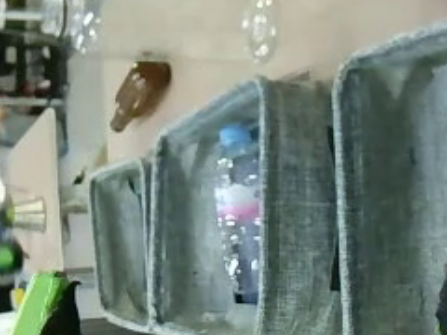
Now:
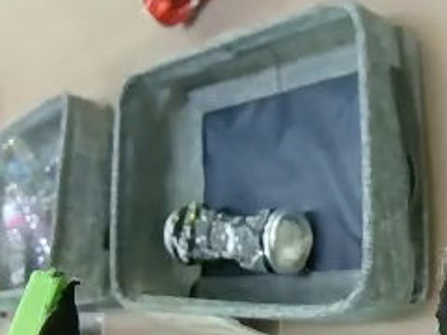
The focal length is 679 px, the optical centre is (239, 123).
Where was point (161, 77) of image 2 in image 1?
[395, 56]
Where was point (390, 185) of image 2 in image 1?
out of view
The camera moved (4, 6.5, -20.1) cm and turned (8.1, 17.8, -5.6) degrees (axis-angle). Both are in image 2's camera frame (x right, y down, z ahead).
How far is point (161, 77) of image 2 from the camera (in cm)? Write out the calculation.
Same point in image 1: (395, 56)
Lens distortion: small
Without the rotation = (395, 56) rotated by (-8.1, -17.8, 5.6) degrees = (182, 158)
Shift in y = 158 - 77 = 81 px
Pixels from centre = 158 - 123 = 35 px
Depth = (focal length * move down - pixels from centre * move ahead) / shift = (679 * 6.5 - 35 * (-20.1)) / 81 = (4413.5 - (-703.5)) / 81 = 5117 / 81 = 63.2 cm
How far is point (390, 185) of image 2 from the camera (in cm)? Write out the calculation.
Same point in image 1: out of view, so can't triangulate
Depth by eye ~ 45.6 cm
